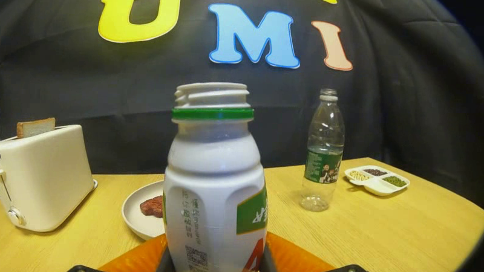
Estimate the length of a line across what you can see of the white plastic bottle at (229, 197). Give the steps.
True size ≈ 4.8 cm
Edge pixels: (164, 197), (266, 197)
Size in pixels = 266 - 164 = 102 px
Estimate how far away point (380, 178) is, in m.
0.345
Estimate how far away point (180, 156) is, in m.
0.083
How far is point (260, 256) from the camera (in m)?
0.103
